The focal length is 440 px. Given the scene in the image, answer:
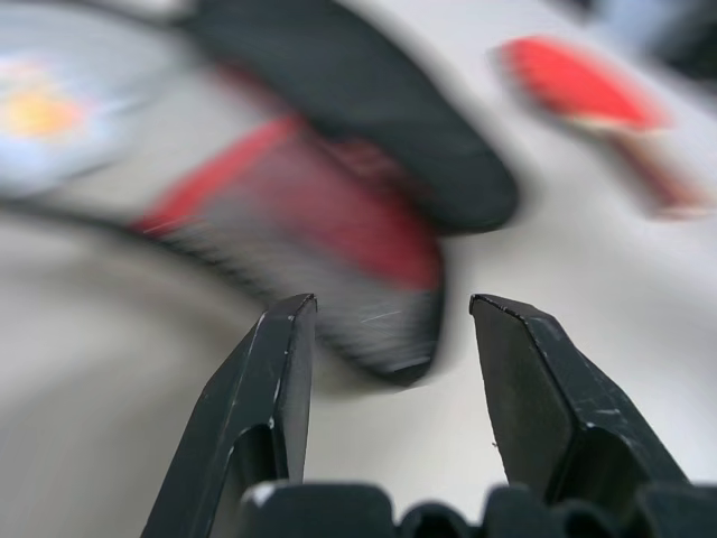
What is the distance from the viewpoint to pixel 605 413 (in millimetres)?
63

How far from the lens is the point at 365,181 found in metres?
0.221

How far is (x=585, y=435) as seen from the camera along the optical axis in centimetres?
6.1

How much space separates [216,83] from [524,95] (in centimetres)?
25.7

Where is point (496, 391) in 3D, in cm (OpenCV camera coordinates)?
(2.8, 2.5, 9.0)

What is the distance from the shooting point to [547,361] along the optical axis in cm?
7.0

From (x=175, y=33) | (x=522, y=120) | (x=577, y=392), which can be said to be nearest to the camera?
(x=577, y=392)

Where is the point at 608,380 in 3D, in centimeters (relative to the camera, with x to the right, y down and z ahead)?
(3.9, 1.7, 6.8)

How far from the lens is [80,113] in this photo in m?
0.179

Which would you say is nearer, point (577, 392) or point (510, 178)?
point (577, 392)

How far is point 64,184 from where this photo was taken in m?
0.164

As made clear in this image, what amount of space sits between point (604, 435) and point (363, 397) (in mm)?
92

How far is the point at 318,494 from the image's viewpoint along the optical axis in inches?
2.17

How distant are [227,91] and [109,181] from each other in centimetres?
8.9

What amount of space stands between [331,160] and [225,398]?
171 mm

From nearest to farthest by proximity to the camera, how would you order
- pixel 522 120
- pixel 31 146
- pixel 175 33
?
pixel 31 146 → pixel 175 33 → pixel 522 120

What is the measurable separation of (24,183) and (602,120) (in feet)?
1.308

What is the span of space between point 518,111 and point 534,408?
12.82 inches

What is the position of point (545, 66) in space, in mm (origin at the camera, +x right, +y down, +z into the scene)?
(169, -186, 397)

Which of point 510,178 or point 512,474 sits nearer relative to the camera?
point 512,474

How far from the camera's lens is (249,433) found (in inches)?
2.38

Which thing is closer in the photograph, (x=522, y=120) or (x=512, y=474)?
(x=512, y=474)

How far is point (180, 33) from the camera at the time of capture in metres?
0.247
